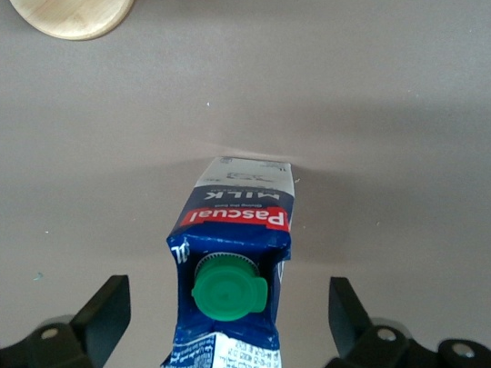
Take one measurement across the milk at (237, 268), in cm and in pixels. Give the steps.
Actual span ~ 5.1 cm
Endpoints: (176, 265), (281, 271)
Span in pixels = sqrt((281 - 176)**2 + (271 - 265)**2) = 105 px
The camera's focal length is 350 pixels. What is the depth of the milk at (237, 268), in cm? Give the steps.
Distance from the camera = focal length * actual span / span in pixels = 350 * 5.1 / 105 = 17.0 cm
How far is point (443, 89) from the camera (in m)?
0.328
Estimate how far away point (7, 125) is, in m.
0.355
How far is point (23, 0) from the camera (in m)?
0.318
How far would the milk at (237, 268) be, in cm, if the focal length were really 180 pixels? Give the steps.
Distance from the camera = focal length * actual span / span in pixels = 180 * 5.1 / 105 = 8.7 cm
